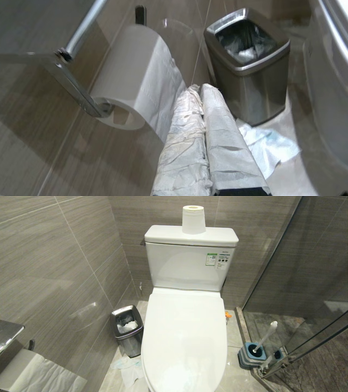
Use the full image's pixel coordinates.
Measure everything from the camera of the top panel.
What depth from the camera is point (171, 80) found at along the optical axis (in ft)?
1.00

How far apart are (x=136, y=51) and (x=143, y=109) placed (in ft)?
0.20

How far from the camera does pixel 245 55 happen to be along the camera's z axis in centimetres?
84.7

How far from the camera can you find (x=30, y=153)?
23.1cm

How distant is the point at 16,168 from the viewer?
217 millimetres

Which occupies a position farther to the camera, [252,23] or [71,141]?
[252,23]

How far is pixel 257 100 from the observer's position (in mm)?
736

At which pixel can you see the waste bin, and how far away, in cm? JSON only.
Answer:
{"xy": [248, 64], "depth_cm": 64.4}

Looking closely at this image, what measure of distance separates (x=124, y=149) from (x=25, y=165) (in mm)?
169

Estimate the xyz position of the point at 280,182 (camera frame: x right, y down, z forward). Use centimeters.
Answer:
(31.6, 24.9, 70.5)

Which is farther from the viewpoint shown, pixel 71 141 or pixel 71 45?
pixel 71 141

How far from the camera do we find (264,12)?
1.13 meters

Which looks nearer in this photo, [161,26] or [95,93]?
[95,93]

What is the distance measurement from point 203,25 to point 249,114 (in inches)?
13.14

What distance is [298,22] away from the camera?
109.5cm

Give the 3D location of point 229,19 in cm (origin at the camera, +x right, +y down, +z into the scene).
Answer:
(17.6, -24.8, 78.4)

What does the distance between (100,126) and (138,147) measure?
0.353 feet

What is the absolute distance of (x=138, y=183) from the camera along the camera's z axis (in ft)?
1.37
